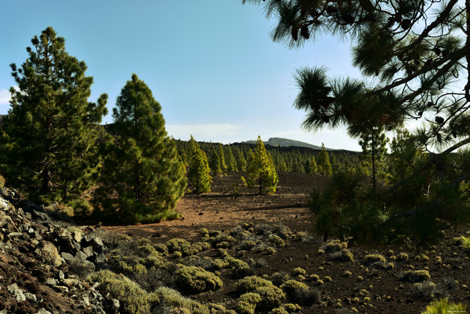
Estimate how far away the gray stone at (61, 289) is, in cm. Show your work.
Edge pixels: (53, 287), (68, 290)
Physical size ≈ 34.7 cm
Apparent size = √((68 − 53)² + (290 − 287)²) = 15 px
Focal length ≈ 260 px
Distance = focal length × physical size ÷ apparent size = 260 × 34.7 ÷ 15 = 601.5 cm
